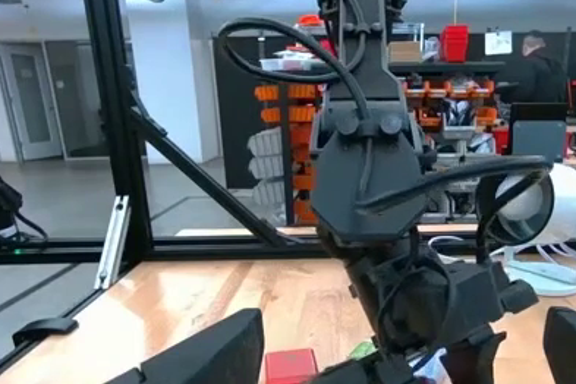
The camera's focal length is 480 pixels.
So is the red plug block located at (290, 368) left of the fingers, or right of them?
left
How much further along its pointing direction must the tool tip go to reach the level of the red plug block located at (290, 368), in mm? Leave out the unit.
239
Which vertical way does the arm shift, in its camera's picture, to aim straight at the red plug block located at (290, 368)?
down
